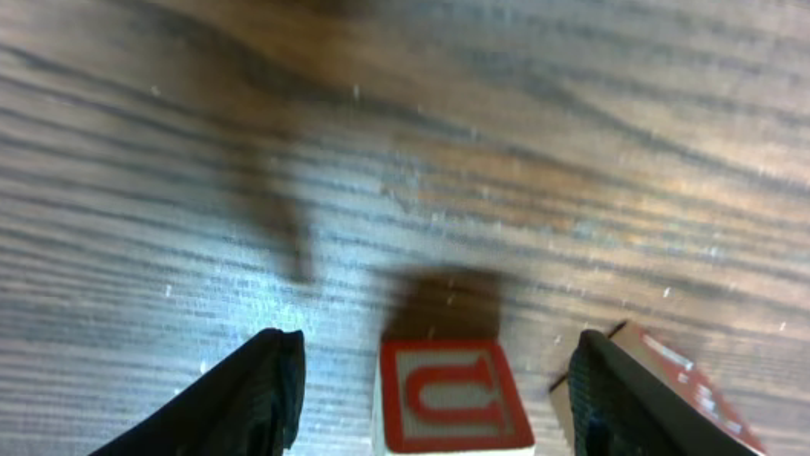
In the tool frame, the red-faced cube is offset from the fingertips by 7 mm to the right, 15 mm down and 3 mm forward.
